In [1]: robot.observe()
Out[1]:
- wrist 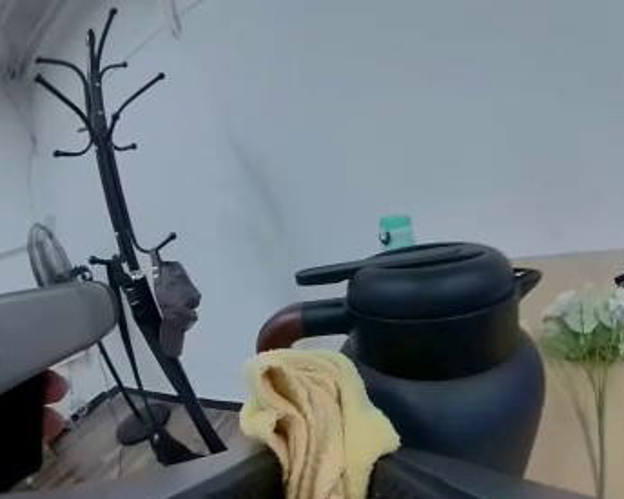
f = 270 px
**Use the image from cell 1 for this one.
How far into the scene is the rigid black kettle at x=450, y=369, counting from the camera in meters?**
0.107 m

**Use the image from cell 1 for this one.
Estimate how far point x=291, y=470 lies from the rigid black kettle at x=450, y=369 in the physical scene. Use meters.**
0.081 m

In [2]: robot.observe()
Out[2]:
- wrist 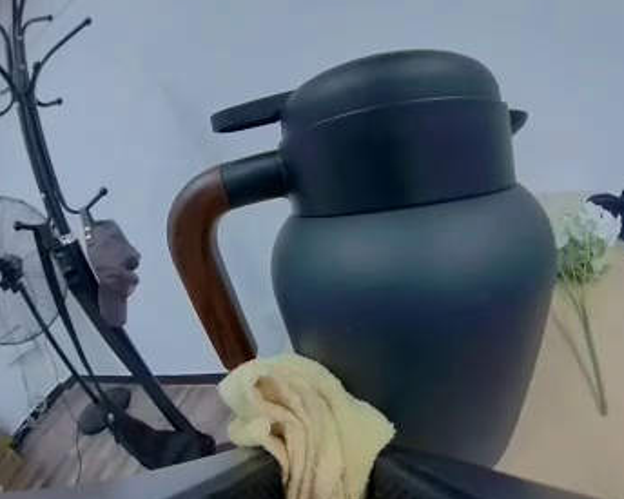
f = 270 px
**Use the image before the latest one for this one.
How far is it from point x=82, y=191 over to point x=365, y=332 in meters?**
2.275 m

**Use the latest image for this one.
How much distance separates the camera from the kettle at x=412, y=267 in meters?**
0.077 m

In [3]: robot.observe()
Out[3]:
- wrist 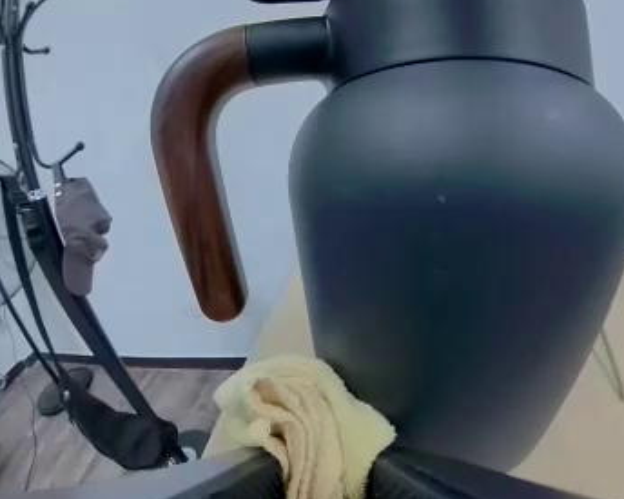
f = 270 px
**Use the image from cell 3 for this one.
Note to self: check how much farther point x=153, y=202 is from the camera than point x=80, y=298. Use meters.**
0.539 m

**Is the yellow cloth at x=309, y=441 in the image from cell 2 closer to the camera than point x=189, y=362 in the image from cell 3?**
yes

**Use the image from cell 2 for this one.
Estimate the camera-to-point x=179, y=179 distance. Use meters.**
1.132 m

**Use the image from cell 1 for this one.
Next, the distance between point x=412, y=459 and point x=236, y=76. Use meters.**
1.410 m

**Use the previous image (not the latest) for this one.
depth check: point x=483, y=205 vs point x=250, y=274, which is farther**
point x=250, y=274

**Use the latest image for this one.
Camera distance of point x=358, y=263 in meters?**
0.076 m

